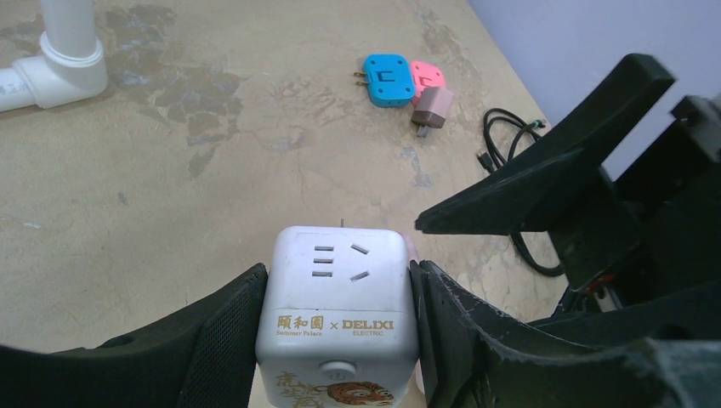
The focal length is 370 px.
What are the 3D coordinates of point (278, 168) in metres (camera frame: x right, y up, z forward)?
(-0.083, 0.036, 0.347)

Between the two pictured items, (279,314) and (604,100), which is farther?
(604,100)

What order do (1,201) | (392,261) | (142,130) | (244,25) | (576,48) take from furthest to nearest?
(576,48) → (244,25) → (142,130) → (1,201) → (392,261)

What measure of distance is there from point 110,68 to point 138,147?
0.242ft

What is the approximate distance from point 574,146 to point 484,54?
1.710 ft

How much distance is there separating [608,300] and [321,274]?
13.3 cm

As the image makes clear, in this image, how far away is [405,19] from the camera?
1.746 feet

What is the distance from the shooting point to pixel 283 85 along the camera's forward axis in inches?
15.03

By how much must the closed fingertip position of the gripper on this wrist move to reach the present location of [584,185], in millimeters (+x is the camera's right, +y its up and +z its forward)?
(114, 35, 28)

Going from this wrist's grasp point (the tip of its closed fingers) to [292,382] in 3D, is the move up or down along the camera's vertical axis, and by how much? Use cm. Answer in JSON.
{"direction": "down", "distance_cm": 3.8}

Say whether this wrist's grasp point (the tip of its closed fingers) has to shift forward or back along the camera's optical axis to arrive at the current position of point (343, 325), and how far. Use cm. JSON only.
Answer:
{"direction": "back", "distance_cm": 2.6}

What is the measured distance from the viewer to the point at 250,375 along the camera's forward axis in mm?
118

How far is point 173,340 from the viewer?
0.071 metres

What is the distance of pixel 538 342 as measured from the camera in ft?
0.232

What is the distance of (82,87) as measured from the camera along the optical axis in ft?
0.856

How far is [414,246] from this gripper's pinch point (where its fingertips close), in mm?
257

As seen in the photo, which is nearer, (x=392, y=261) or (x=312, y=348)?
(x=312, y=348)

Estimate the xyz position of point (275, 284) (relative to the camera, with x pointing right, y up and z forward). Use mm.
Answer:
(-33, -28, 132)

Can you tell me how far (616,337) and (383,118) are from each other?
0.365 m

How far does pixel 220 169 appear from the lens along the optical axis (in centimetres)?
31.8

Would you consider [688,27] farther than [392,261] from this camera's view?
Yes

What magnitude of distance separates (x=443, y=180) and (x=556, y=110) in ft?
1.239

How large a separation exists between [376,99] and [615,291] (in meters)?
0.328

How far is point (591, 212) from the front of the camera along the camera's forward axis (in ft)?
0.576

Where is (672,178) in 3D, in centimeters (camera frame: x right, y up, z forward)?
(12.6, 1.2, 14.8)

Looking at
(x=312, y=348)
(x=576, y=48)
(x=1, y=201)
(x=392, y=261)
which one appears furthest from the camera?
(x=576, y=48)

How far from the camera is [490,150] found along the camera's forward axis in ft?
1.719
